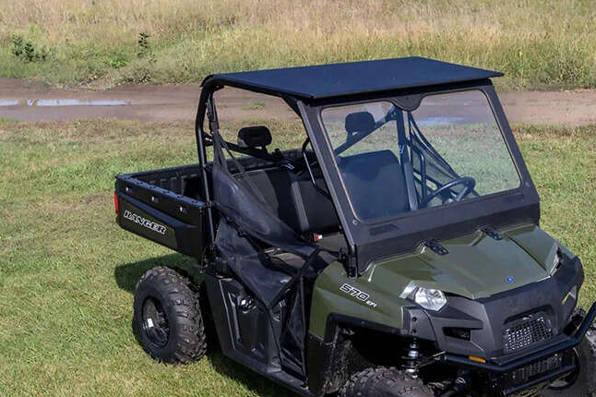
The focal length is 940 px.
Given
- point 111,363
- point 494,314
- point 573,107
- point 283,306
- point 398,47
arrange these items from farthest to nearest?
1. point 398,47
2. point 573,107
3. point 111,363
4. point 283,306
5. point 494,314

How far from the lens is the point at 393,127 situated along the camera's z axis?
4.87 metres

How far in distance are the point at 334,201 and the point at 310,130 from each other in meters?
0.38

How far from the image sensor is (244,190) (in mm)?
5351

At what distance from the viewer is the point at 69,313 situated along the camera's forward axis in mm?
6893

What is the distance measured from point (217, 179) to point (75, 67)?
13815mm

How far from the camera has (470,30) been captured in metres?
17.7

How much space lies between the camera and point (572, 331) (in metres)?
4.77

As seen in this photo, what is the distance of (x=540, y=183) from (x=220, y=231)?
5286 mm

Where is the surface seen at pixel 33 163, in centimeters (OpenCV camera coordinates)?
(-313, -41, 1145)

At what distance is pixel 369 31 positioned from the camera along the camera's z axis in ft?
58.0

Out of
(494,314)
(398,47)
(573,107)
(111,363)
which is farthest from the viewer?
(398,47)

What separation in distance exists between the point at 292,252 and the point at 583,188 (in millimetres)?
5455

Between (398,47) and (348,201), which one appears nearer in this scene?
(348,201)

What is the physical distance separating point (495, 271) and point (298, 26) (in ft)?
48.9

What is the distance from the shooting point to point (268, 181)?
5860mm

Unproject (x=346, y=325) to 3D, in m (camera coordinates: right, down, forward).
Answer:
(0.23, 0.60, 4.43)

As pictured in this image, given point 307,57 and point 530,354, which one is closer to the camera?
point 530,354

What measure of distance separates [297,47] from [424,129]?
42.0 feet

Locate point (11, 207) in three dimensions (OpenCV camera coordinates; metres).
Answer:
(-2.88, 0.09, 9.73)

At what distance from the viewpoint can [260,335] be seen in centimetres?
523

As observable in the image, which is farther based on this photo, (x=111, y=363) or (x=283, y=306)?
(x=111, y=363)

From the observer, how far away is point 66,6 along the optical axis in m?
23.5
